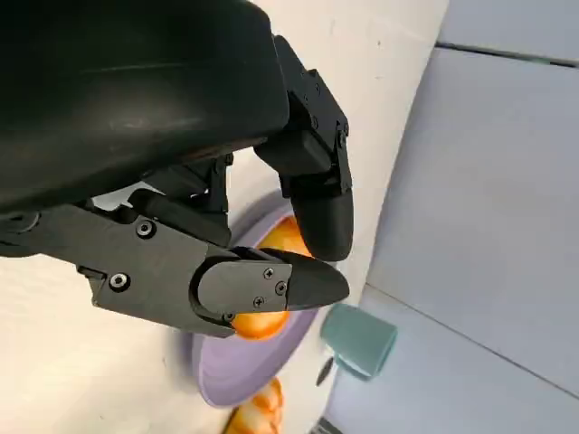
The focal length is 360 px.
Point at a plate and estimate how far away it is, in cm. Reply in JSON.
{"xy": [232, 379], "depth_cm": 33.1}
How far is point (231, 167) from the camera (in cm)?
23.1
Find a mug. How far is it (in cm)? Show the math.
Position in the image: (361, 340)
Endpoints: (323, 325), (386, 357)
Apparent size = √((386 − 323)² + (357 − 325)²) = 71 px
Physical size ≈ 10.0 cm
Distance = focal length × physical size / apparent size = 360 × 10.0 / 71 = 50.7 cm
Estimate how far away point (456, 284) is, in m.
0.541
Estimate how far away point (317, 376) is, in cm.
62.1
